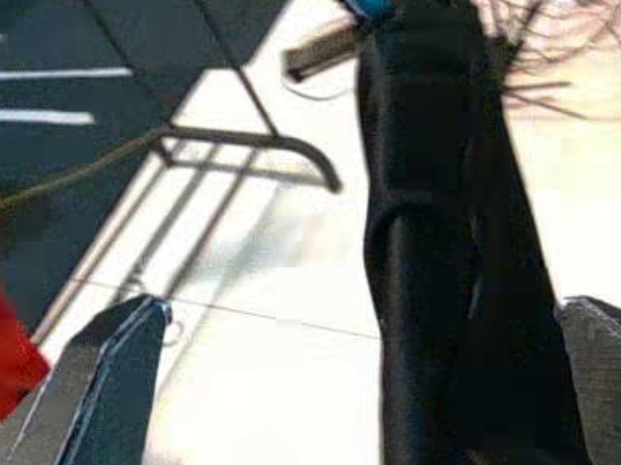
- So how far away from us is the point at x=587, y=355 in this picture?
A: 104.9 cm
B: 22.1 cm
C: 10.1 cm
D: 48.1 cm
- C
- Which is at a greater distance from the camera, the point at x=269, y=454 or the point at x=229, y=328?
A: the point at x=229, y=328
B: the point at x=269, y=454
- A
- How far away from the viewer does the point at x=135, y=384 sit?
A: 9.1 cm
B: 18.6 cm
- A
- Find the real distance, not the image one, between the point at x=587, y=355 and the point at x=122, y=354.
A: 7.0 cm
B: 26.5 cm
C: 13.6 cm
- A
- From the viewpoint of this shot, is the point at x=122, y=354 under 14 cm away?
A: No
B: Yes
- B
